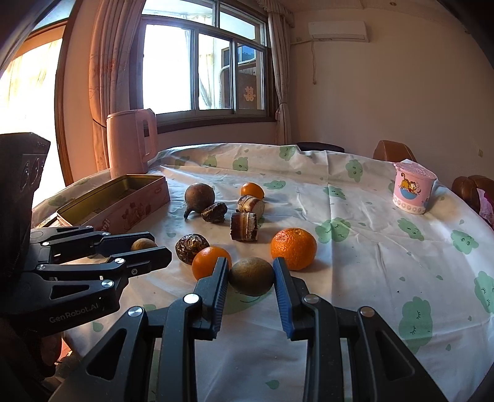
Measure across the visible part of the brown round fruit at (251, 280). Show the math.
Real size ≈ 2.4 cm
Opposite edges: (251, 257), (251, 296)
Size in the image = 296 - 257 = 39 px
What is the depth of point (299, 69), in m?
2.00
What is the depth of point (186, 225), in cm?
26.0
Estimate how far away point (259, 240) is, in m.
0.23
